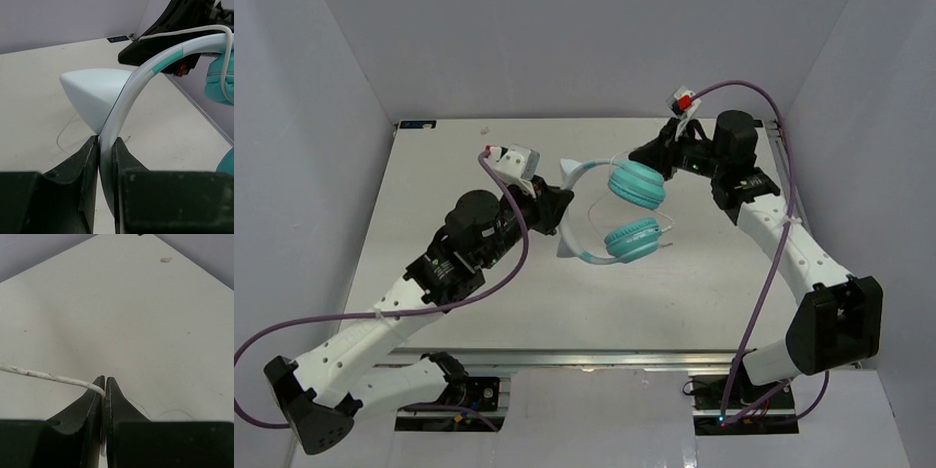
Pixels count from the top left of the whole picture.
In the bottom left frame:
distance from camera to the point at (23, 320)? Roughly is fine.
61 cm.
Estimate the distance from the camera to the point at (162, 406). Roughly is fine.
43 cm.
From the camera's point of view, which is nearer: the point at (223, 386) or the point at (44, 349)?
The point at (223, 386).
